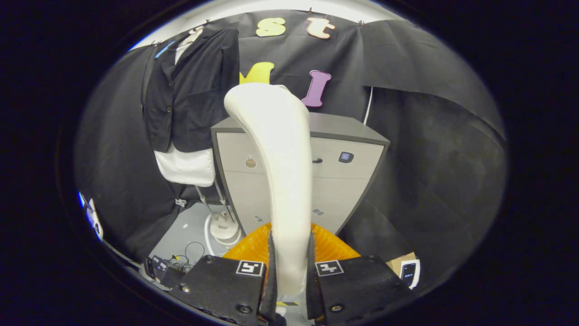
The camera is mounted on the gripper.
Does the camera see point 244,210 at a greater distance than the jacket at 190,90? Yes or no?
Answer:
Yes.
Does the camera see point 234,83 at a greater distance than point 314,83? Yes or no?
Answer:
No.
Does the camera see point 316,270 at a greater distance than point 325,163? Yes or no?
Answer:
No.
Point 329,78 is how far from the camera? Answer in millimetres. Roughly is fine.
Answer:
775mm.
